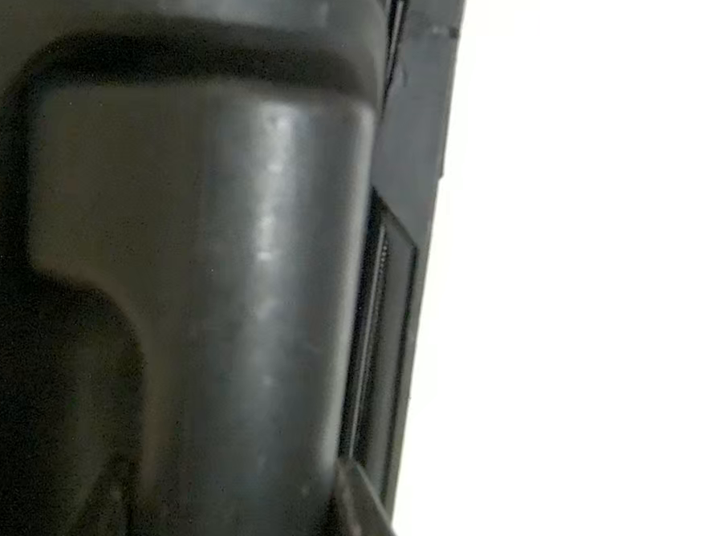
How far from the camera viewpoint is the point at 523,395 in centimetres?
28.7

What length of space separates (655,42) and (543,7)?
0.045 metres

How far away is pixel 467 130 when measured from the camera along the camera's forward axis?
25.9 cm

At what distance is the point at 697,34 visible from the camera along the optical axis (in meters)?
0.245

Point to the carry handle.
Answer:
[210,286]

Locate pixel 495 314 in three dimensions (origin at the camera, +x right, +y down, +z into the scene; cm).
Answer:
(6.0, 1.8, 27.8)

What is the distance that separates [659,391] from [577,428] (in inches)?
1.44

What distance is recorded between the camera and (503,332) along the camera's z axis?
0.920 ft

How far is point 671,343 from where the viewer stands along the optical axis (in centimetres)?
27.6

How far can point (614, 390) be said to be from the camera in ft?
0.928

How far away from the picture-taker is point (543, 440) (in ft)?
0.955

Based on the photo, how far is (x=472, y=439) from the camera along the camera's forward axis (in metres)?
0.294

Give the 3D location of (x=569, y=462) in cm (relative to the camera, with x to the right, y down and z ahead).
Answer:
(9.1, 8.0, 29.3)

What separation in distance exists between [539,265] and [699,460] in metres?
0.100
